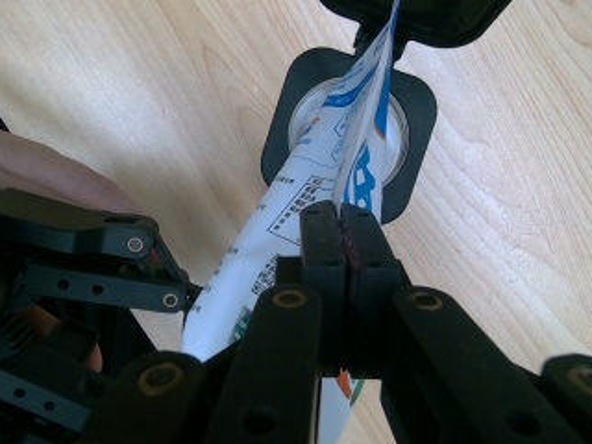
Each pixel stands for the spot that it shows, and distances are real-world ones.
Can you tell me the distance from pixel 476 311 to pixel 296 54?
0.214 metres

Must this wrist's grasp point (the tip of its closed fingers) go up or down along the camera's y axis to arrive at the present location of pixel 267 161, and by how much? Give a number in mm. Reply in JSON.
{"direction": "up", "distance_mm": 35}

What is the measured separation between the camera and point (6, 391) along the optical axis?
13.2 cm

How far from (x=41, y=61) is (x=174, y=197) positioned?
12.3 cm

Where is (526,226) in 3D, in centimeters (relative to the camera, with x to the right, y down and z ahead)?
(15.9, 0.3, 27.4)

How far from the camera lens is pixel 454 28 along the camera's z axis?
16.1cm

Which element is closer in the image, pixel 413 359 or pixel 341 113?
pixel 413 359

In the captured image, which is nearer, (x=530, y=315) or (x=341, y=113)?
(x=341, y=113)

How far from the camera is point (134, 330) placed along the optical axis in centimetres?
30.2

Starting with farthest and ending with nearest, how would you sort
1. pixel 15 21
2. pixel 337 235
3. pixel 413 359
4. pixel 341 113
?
1. pixel 15 21
2. pixel 341 113
3. pixel 337 235
4. pixel 413 359

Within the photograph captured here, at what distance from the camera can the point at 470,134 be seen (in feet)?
0.883

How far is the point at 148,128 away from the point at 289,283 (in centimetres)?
22.5

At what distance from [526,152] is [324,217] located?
0.227 metres

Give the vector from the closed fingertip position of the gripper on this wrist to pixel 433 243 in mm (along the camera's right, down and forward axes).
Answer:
(84, 8, 162)

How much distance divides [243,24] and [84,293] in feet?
0.670

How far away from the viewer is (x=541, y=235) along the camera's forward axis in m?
0.275

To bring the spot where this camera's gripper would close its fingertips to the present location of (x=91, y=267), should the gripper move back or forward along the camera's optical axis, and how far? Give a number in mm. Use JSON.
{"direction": "forward", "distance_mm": 21}

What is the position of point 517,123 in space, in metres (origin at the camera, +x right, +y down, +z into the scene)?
(0.150, -0.067, 0.269)

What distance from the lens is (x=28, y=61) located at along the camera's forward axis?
0.865 feet

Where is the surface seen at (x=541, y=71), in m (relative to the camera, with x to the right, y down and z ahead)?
(0.165, -0.101, 0.266)

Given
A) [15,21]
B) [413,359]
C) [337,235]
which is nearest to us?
[413,359]

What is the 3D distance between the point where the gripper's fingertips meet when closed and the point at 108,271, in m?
0.077

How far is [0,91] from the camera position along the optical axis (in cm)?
26.6

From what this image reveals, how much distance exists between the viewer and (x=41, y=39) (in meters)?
0.263

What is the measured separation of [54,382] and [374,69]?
0.519 ft

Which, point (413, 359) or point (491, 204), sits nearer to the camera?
point (413, 359)

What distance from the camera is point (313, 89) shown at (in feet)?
0.612
